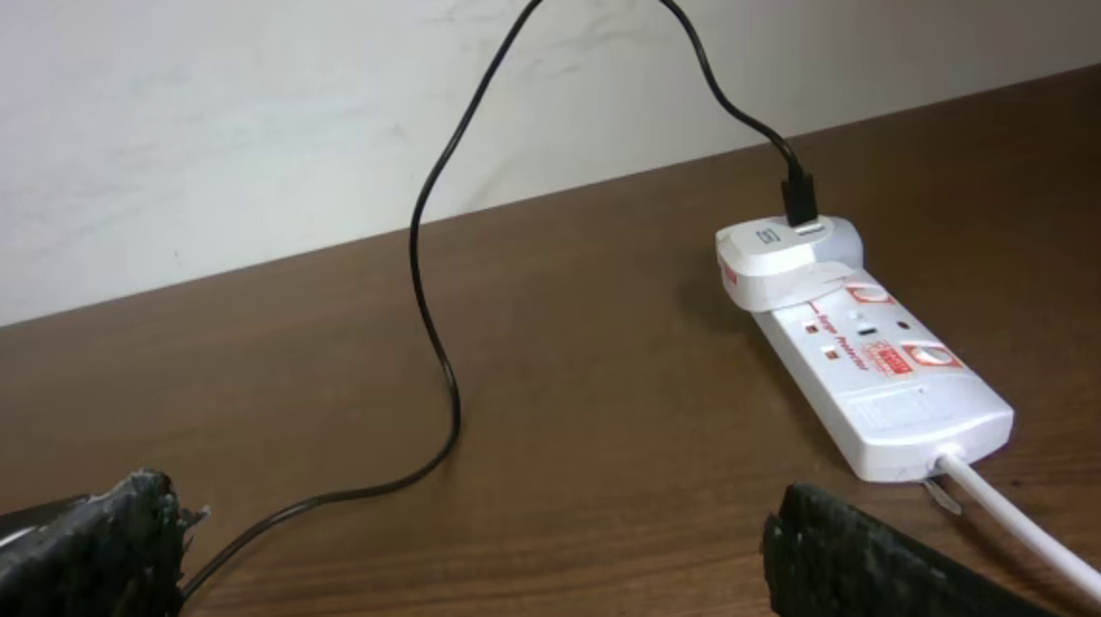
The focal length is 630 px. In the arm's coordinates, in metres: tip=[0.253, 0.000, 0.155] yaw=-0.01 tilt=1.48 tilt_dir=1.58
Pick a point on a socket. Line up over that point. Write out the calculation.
Socket: pixel (862, 353)
Where the gripper would land: below the picture
Gap right in the picture ~ 0.149 m
Gap up in the picture ~ 0.175 m
Picture right, in the arm's axes = (cos(yaw), sin(yaw)) = (cos(-0.01), sin(-0.01)) = (1.000, -0.010)
Picture up, in the arm's axes = (-sin(yaw), cos(yaw)) = (0.010, 1.000)
Move = gap right * picture right + gap up * picture up = 0.149 * (1.000, -0.010) + 0.175 * (0.010, 1.000) = (0.151, 0.174) m
Target = tip + move = (0.253, 0.000) + (0.151, 0.174) = (0.404, 0.174) m
Length of the move = sqrt(0.151**2 + 0.174**2) = 0.230 m
Already lined up (within 0.02 m)? 0.230 >= 0.02, so no
